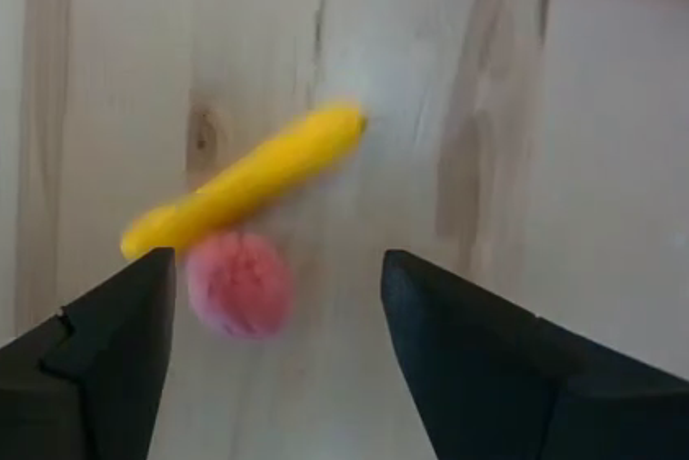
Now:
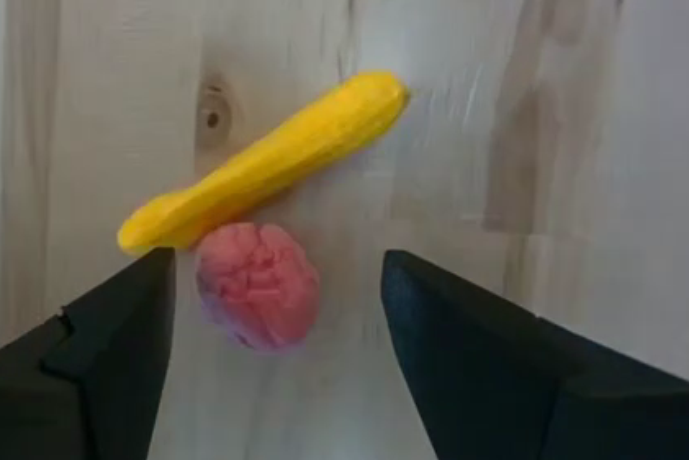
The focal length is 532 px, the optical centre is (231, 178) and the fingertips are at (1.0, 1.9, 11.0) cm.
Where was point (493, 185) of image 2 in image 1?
[442, 197]
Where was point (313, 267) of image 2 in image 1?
[288, 268]
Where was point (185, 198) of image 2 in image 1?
[179, 210]
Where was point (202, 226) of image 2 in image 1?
[192, 234]
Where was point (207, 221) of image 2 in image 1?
[197, 230]
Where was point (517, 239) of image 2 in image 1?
[465, 243]
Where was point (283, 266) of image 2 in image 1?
[262, 267]
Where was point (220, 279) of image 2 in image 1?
[209, 279]
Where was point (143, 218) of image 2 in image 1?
[143, 227]
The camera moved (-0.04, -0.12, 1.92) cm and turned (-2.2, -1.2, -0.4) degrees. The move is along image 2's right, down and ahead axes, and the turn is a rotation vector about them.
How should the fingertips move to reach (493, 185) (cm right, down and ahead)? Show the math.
In image 1: (442, 197)
Lens distortion: small
Without the rotation = (442, 197) rotated by (2.2, 1.2, 0.4) degrees = (455, 178)
Disparity in x = 455 - 493 = -38 px
Pixels from centre = 455 - 231 = 224 px
Depth = (focal length * move right - pixels from centre * move ahead) / disparity = (532 * (-0.04) - 224 * 1.92) / (-38) = (-21.28 - 430.08) / (-38) = -451.36 / (-38) = 11.9 cm
Right of the camera = (x - centre x) * depth / focal length = (493 - 231) * 11.9 / 532 = 5.9 cm
Down from the camera = (y - centre y) * depth / focal length = (185 - 178) * 11.9 / 532 = 0.2 cm
From the fingertips = (right, down, depth) - fingertips = (5.9, 0.2, 11.9) - (1.0, 1.9, 11.0) = (4.9, -1.7, 0.9) cm
Is that point where the fingertips would close? no
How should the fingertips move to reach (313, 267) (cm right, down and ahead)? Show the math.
In image 1: (288, 268)
Lens distortion: small
Without the rotation = (288, 268) rotated by (2.2, 1.2, 0.4) degrees = (298, 248)
Disparity in y = 248 - 267 = -19 px
Pixels from centre = 248 - 178 = 70 px
Depth = (focal length * move down - pixels from centre * move ahead) / disparity = (532 * (-0.12) - 70 * 1.92) / (-19) = (-63.84 - 134.4) / (-19) = -198.24 / (-19) = 10.4 cm
Right of the camera = (x - centre x) * depth / focal length = (313 - 231) * 10.4 / 532 = 1.6 cm
Down from the camera = (y - centre y) * depth / focal length = (267 - 178) * 10.4 / 532 = 1.7 cm
From the fingertips = (right, down, depth) - fingertips = (1.6, 1.7, 10.4) - (1.0, 1.9, 11.0) = (0.6, -0.2, -0.6) cm
Is that point where the fingertips would close? yes
